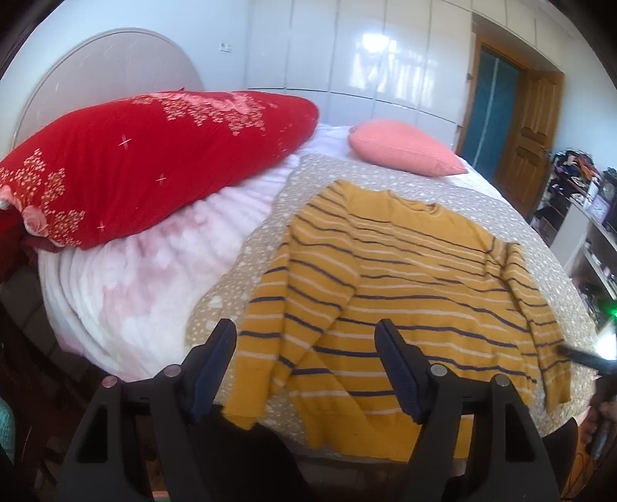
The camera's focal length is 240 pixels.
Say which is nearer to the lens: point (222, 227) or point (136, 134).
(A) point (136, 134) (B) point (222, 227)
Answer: A
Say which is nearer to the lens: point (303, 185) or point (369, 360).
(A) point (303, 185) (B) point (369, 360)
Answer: B
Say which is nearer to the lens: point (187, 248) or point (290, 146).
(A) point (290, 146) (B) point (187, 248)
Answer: B
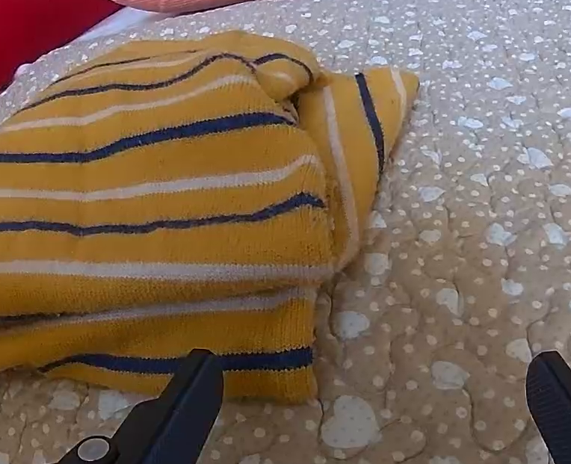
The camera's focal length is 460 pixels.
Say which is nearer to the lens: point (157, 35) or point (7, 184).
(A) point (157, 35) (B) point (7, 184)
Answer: B
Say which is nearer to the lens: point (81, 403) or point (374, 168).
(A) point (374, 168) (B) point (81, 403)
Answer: B
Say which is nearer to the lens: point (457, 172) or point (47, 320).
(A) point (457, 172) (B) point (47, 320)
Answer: B
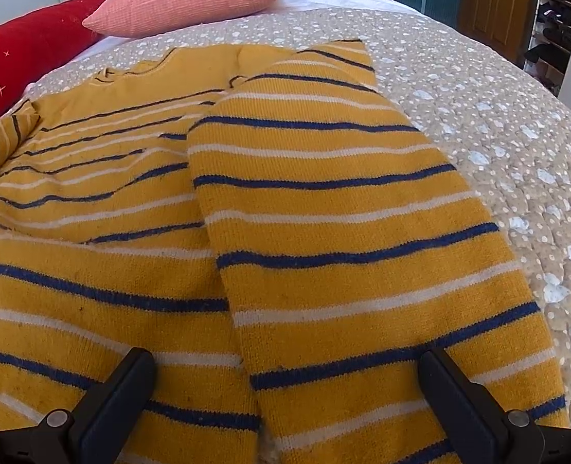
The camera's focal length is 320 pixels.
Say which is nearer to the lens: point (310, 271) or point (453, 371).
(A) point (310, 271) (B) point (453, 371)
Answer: B
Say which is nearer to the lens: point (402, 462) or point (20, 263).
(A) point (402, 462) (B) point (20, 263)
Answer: A
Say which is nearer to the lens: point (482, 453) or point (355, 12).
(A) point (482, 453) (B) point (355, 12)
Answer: A
